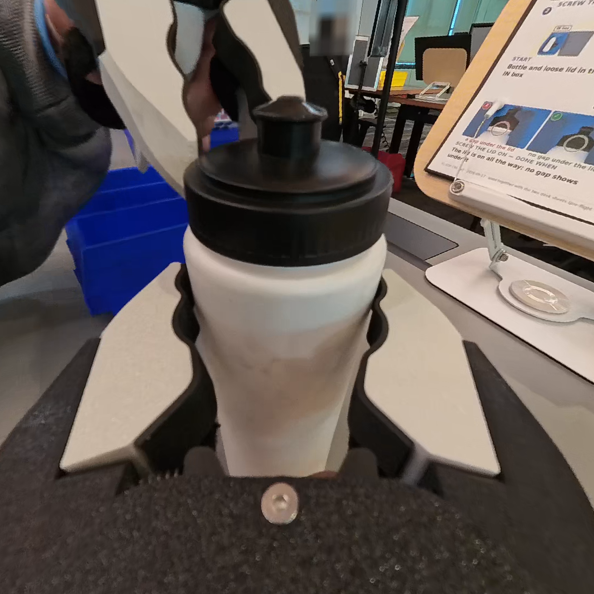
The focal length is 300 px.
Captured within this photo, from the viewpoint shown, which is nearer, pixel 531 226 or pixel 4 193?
pixel 4 193

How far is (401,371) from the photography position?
79mm

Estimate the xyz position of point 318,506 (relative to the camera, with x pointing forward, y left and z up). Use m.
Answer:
(0.050, -0.003, -0.034)

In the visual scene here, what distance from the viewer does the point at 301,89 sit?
0.449 ft

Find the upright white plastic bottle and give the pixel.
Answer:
[284, 342]

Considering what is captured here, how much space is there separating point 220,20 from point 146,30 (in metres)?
0.04

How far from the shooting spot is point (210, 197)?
79 mm

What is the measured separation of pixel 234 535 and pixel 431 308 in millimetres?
84

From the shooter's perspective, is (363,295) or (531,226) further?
(531,226)

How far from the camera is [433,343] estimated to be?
0.290 feet

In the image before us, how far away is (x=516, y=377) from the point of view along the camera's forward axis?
0.977 ft

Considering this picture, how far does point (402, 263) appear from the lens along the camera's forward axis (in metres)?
0.45

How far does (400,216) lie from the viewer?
58.4 cm

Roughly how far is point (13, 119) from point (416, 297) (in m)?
0.25

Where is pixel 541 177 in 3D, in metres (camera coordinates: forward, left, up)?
(0.280, -0.218, 0.107)

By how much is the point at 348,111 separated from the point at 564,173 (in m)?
2.12

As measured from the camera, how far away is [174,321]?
0.299 ft
